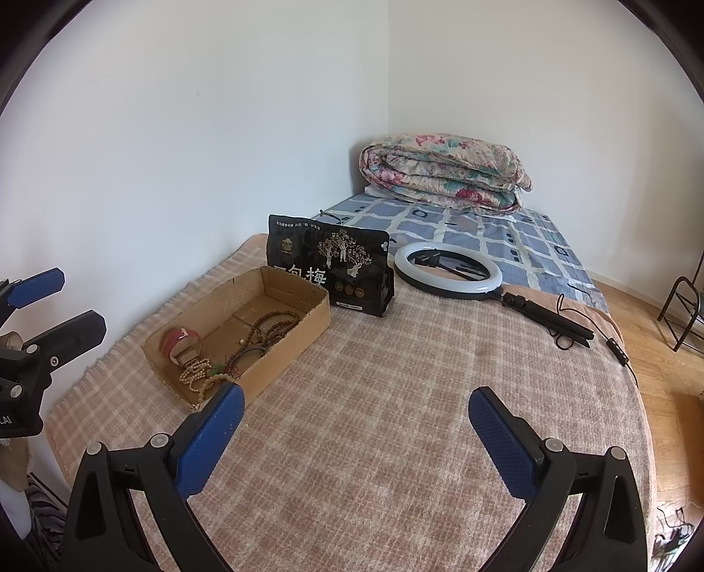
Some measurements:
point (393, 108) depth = 127.3 cm
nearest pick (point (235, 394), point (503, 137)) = Point (235, 394)
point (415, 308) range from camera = 47.9 cm
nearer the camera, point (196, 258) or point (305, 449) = Point (305, 449)
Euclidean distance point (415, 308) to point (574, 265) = 72.2 cm
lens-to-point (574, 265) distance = 71.2 cm
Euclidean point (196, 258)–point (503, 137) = 157.3 cm
